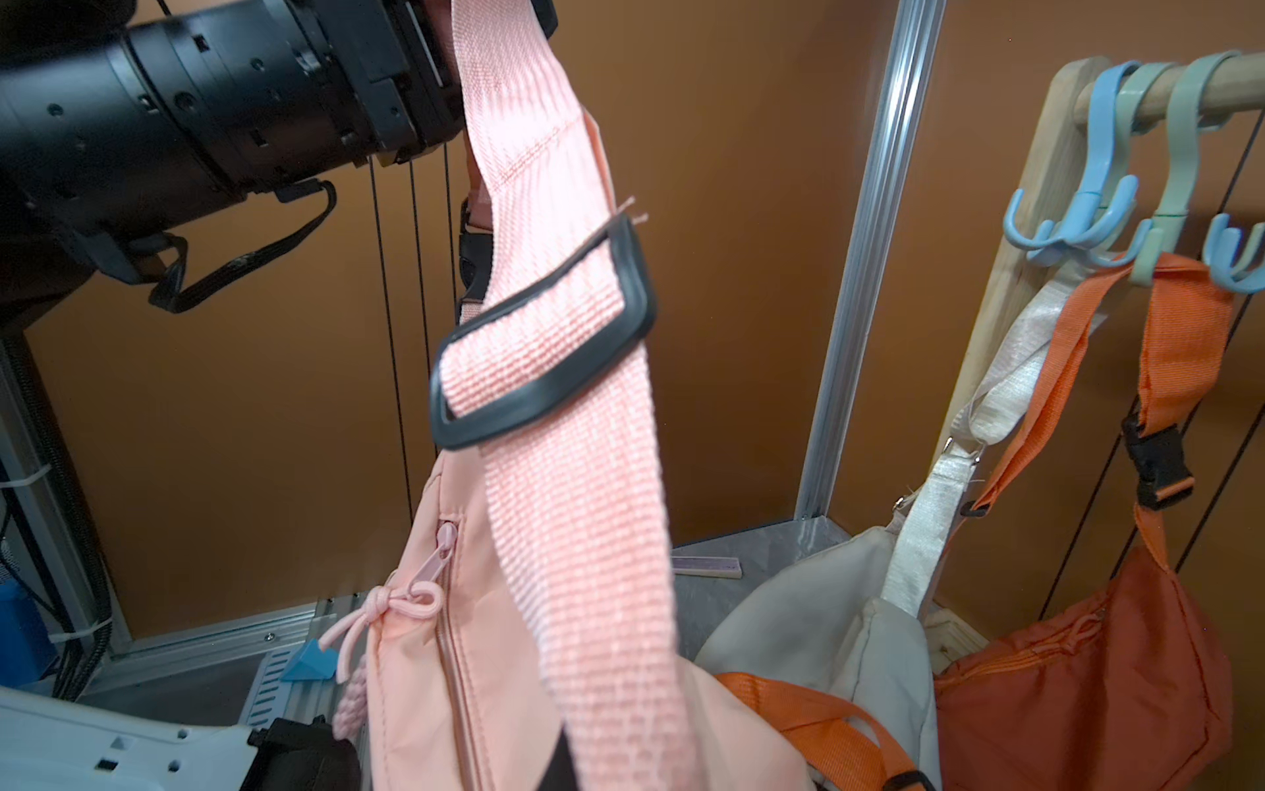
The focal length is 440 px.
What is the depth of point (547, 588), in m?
0.07
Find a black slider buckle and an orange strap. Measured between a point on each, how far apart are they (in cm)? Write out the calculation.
Black slider buckle: at (551, 397), depth: about 6.9 cm
Orange strap: at (806, 715), depth: about 32.5 cm
Difference in the image plane: about 26.9 cm
Depth difference = 32.5 - 6.9 = 25.6 cm
Total distance = sqrt(difference in the image plane^2 + depth difference^2) = sqrt(26.9^2 + 25.6^2) = 37.1 cm
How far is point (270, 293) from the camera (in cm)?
45.5
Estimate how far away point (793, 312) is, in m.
0.71
